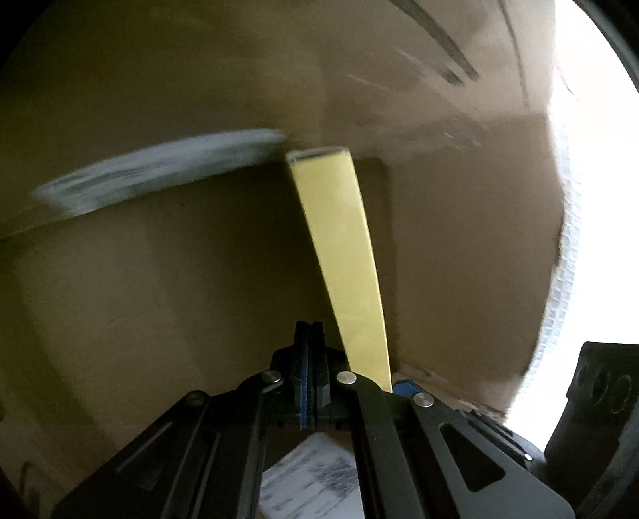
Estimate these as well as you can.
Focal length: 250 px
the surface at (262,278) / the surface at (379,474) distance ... 0.153 m.
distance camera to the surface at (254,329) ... 0.181 m.
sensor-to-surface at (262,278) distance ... 0.176 m.
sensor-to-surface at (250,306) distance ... 0.176 m.
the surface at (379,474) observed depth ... 0.037 m.
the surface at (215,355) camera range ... 0.169 m.
